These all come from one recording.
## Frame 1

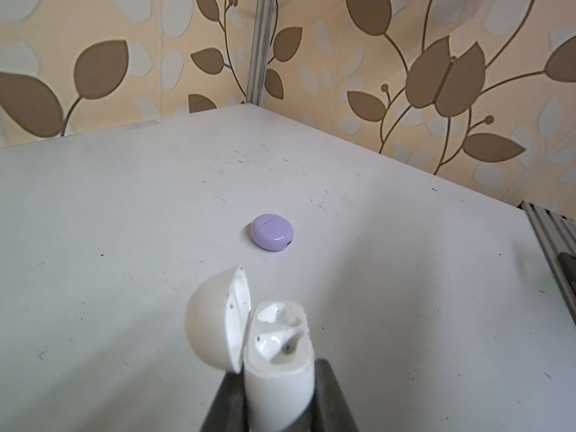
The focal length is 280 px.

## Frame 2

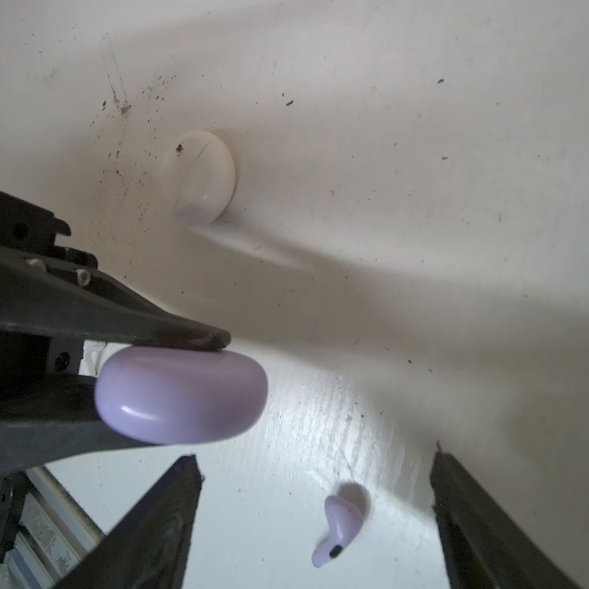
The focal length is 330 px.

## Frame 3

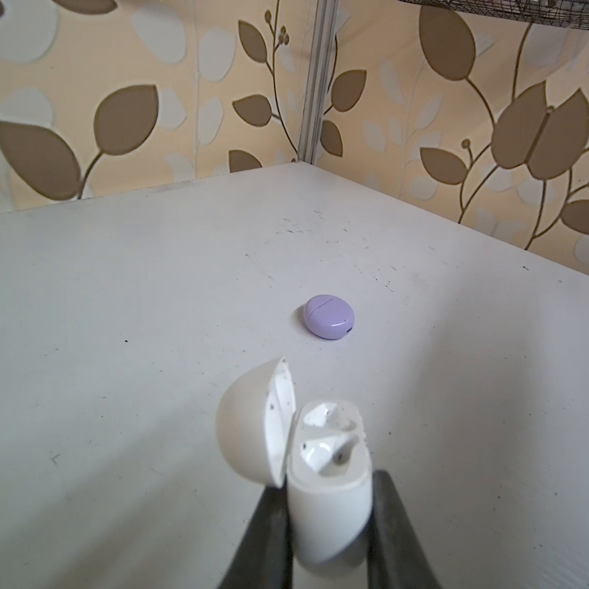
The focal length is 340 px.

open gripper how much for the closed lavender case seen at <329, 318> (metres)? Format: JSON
{"answer_m": 0.05}

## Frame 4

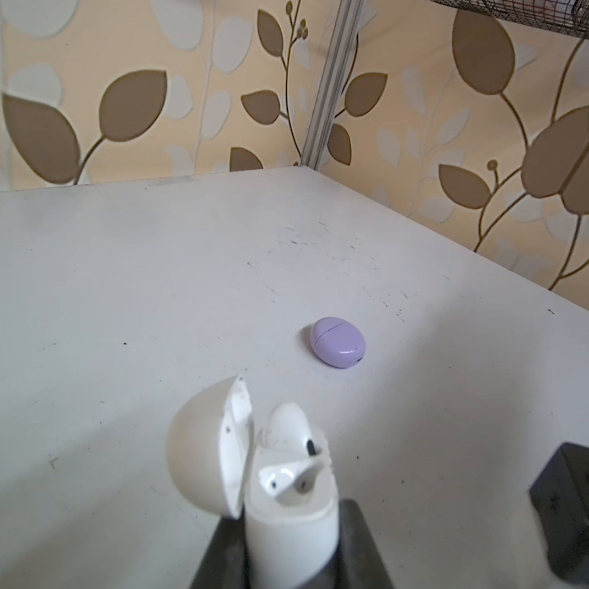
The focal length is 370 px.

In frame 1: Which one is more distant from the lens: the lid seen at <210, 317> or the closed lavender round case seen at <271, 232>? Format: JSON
{"answer": "closed lavender round case"}

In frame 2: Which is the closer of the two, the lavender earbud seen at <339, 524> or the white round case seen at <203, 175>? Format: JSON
{"answer": "lavender earbud"}

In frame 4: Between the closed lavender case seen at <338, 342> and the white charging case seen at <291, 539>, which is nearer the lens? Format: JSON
{"answer": "white charging case"}

